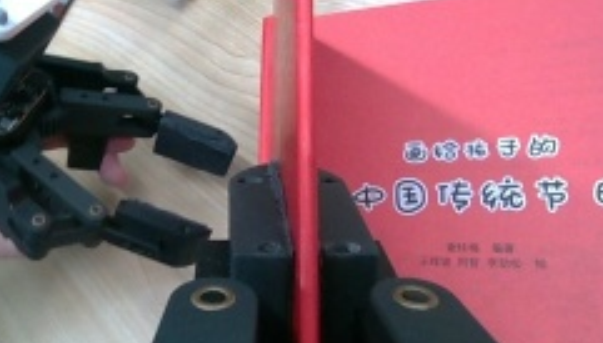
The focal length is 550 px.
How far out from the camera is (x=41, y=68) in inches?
9.72

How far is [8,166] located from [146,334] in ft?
0.441

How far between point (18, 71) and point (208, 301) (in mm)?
163

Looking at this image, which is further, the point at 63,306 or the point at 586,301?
the point at 63,306

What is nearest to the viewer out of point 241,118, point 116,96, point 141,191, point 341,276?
point 341,276

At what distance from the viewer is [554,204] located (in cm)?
21.7

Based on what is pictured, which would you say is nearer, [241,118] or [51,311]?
[241,118]

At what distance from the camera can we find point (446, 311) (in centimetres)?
7.1

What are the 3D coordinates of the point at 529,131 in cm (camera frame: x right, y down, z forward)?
(8.8, -1.6, 22.4)

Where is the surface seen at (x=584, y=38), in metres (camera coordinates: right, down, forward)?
(0.108, -0.051, 0.223)

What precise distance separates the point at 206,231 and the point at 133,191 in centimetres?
11.4

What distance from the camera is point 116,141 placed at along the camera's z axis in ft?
0.914

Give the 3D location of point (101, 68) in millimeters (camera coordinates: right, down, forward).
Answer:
(-100, -51, 263)

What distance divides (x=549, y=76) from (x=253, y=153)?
0.143 metres

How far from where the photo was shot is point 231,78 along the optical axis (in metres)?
0.311

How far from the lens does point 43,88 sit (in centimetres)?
23.4

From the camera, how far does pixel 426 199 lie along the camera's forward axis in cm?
23.0

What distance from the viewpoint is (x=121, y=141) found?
28.0cm

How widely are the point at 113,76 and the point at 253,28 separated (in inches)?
3.45

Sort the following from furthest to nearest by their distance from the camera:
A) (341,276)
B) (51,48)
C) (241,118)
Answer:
(51,48) → (241,118) → (341,276)

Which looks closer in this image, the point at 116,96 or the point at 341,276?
the point at 341,276

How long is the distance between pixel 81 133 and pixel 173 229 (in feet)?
0.260

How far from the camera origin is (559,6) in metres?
0.227
